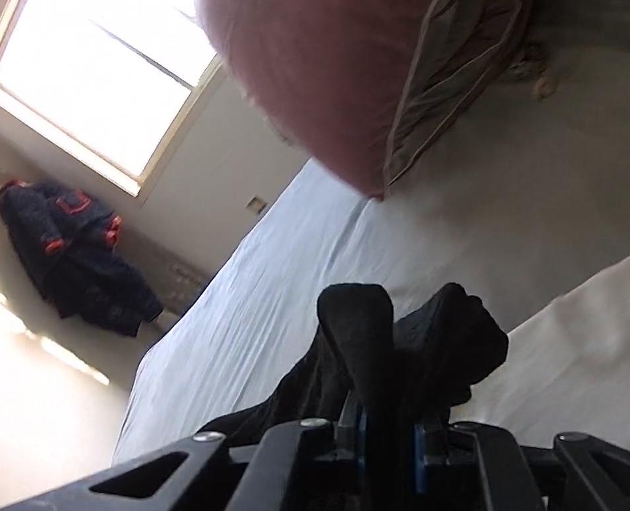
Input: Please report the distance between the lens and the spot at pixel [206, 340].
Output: 1.30 m.
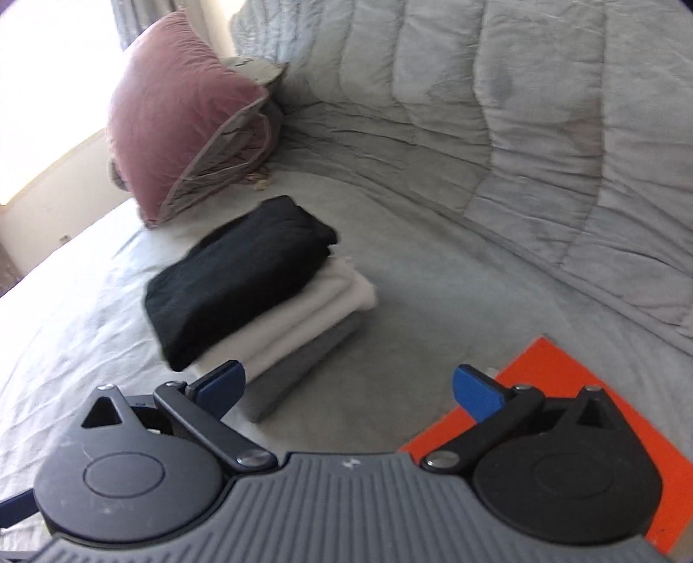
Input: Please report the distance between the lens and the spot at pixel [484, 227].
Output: 0.33 m.
